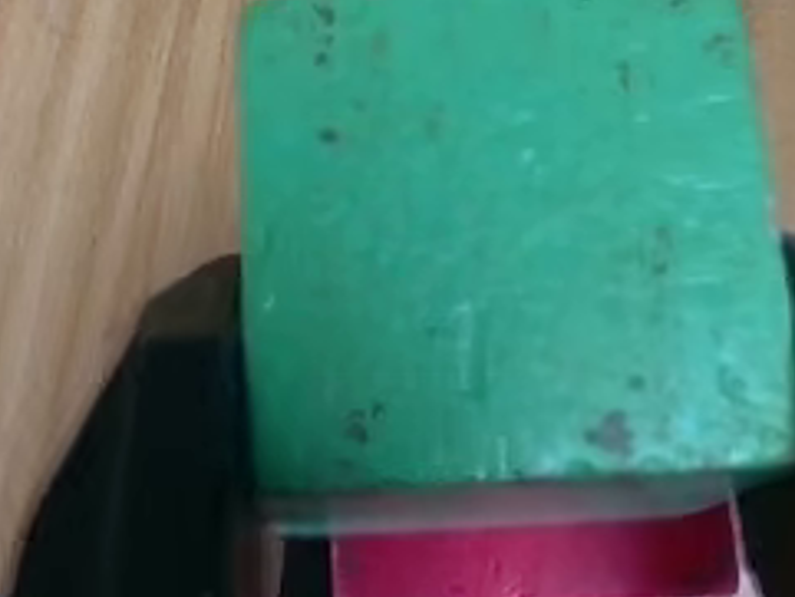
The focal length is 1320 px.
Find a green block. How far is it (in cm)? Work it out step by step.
Location: (516, 291)
Edges: (247, 264), (777, 235)
Size in the image = √((777 - 247)² + (264 - 235)²) = 531 px
Real size ≈ 4.2 cm
Depth = focal length · real size / size in the image = 1320 · 4.2 / 531 = 10.4 cm
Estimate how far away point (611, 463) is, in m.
0.100
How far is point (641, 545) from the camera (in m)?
0.123
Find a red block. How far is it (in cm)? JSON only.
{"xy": [602, 578], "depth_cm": 12.4}
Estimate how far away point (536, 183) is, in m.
0.107
